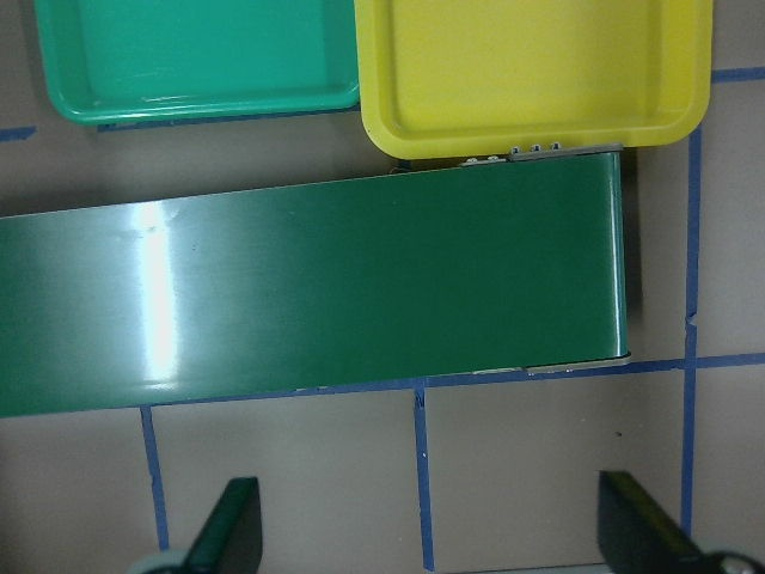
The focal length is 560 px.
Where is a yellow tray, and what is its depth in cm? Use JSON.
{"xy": [476, 77], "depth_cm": 44.7}
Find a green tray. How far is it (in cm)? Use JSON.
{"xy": [123, 60], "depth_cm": 44.6}
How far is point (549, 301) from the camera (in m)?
0.408
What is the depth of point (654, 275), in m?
0.475
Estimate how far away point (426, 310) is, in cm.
41.0
